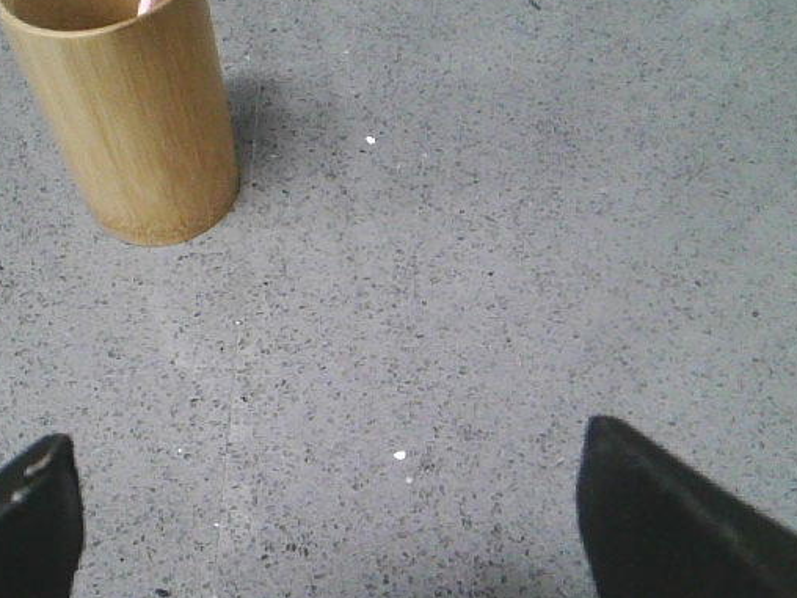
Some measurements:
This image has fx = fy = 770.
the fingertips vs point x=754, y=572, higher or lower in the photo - higher
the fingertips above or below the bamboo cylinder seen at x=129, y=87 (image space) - below
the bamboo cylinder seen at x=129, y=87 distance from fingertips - 9 inches
